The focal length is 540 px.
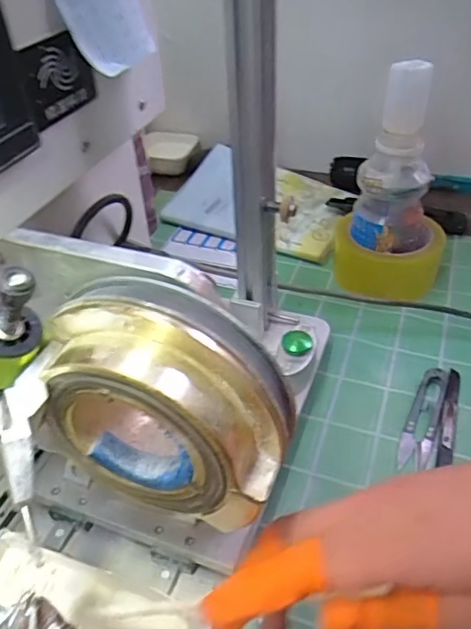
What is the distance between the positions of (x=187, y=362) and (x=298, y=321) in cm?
26.9

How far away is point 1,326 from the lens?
21.9 cm

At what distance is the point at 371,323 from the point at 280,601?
12.37 inches

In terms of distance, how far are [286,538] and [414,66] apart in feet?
1.176

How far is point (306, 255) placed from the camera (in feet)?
1.872

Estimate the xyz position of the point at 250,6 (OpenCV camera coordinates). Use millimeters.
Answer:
(9, -178, 311)

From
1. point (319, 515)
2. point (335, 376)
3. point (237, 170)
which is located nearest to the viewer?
point (319, 515)

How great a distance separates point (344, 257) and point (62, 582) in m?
0.347

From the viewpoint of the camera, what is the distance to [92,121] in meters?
0.326

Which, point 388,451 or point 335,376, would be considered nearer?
point 388,451

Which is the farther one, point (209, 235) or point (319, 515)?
point (209, 235)

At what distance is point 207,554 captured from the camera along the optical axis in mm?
304

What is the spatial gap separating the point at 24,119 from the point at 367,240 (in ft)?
1.069

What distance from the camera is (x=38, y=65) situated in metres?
0.272

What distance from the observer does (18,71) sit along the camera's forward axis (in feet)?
0.844

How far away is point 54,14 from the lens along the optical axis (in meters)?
0.274

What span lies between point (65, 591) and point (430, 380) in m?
0.301

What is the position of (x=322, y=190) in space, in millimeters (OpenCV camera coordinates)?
(104, -148, 644)

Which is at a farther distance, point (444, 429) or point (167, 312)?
point (444, 429)

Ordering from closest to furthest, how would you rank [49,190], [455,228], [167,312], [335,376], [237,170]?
[167,312]
[49,190]
[237,170]
[335,376]
[455,228]

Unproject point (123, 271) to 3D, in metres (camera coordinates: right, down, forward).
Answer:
(-0.047, -0.018, 0.226)

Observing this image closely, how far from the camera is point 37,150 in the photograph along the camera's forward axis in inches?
11.00

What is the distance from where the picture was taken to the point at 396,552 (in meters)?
0.216
